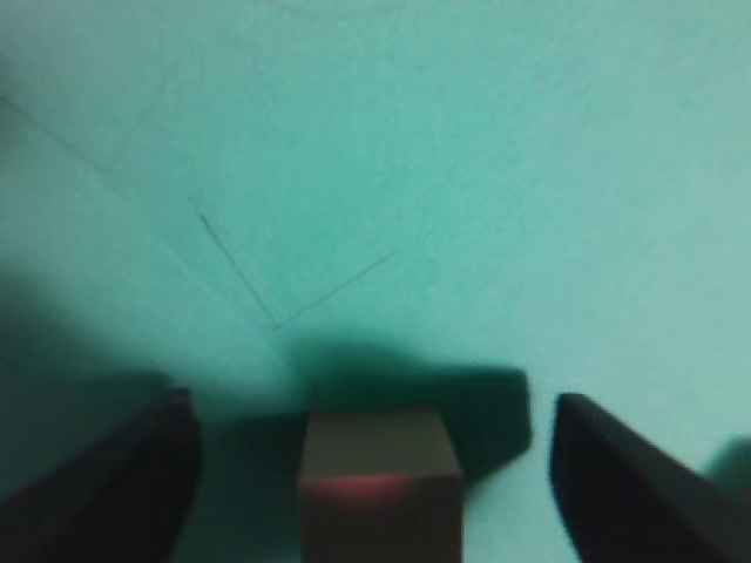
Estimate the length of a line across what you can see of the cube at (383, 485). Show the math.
Physical span ≈ 3.0 cm
Opposite edges: (297, 485), (464, 485)
Span in pixels = 464 − 297 = 167 px
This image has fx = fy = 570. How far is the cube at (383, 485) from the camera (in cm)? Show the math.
Depth = focal length × physical span / span in pixels = 570 × 3.0 / 167 = 10.2 cm
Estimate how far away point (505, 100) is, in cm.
12.0
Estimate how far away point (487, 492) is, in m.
0.135
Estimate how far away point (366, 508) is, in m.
0.105
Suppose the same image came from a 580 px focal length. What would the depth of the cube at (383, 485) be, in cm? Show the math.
Depth = focal length × physical span / span in pixels = 580 × 3.0 / 167 = 10.4 cm
